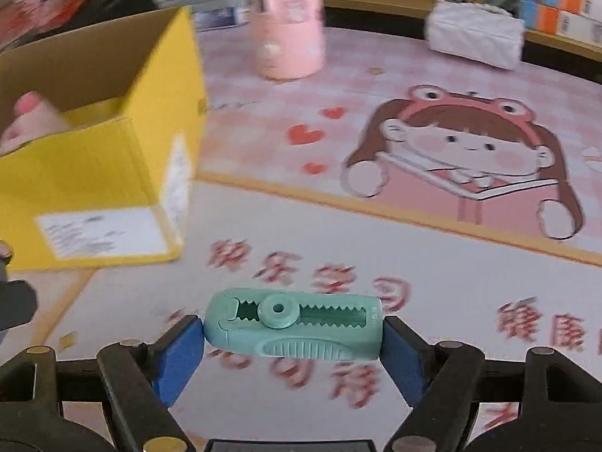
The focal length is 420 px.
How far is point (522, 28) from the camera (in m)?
0.432
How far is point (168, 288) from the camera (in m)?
0.271
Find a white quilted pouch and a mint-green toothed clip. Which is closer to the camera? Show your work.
White quilted pouch: at (484, 34), depth ≈ 43.2 cm
Mint-green toothed clip: at (245, 321), depth ≈ 13.9 cm
Depths: 13.9 < 43.2
Closer to the camera: mint-green toothed clip
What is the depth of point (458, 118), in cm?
38.5
